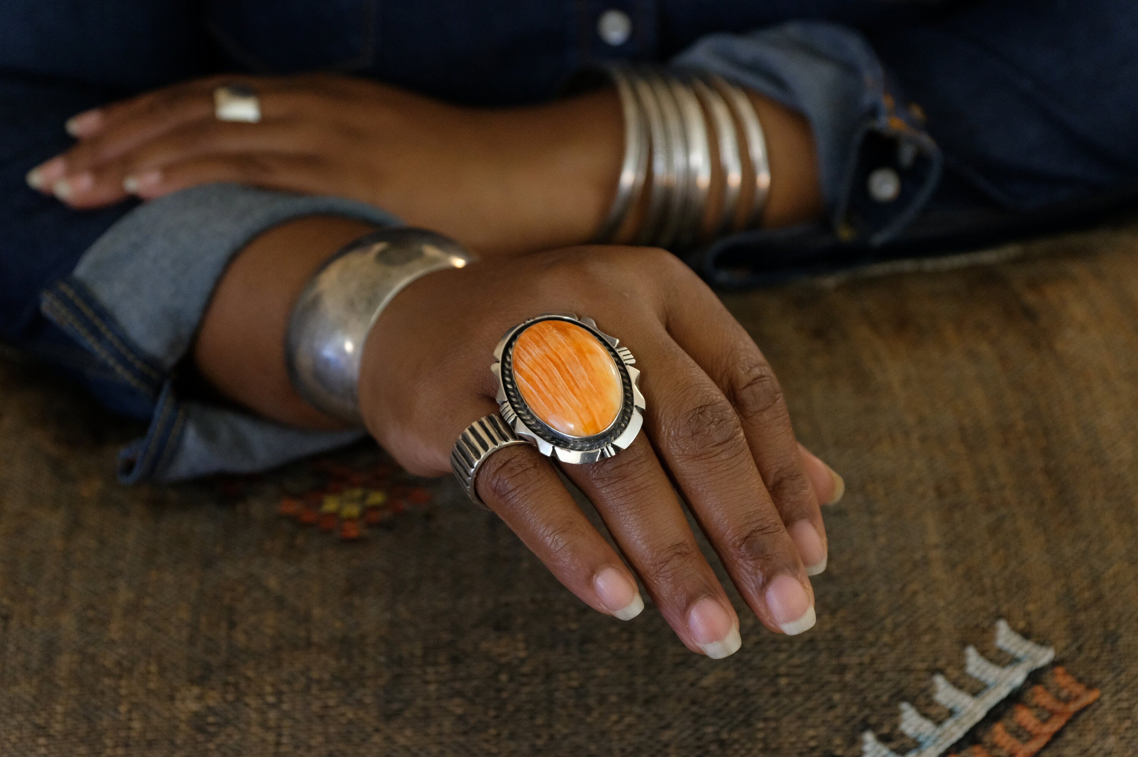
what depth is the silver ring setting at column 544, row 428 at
26.6 cm
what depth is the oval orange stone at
26.8 cm
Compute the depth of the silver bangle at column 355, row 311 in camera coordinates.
30.5 cm
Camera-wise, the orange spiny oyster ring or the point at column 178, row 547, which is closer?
the orange spiny oyster ring
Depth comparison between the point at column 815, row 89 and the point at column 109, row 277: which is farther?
the point at column 815, row 89
